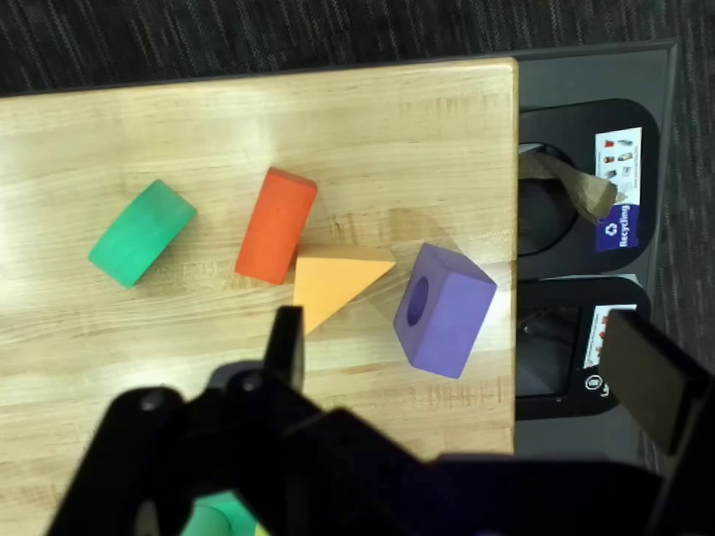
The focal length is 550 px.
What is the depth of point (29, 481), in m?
0.472
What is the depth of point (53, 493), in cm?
47.8
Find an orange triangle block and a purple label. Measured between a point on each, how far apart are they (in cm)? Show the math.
Orange triangle block: pixel (339, 269), depth ≈ 40.0 cm
Purple label: pixel (617, 228), depth ≈ 95.2 cm
Gap in the image plane ≈ 47.5 cm
Depth gap = 95.2 − 40.0 = 55.2 cm
Straight-line distance = √(gap in the image plane² + depth gap²) = √(47.5² + 55.2²) = 72.8 cm
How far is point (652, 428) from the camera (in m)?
0.135
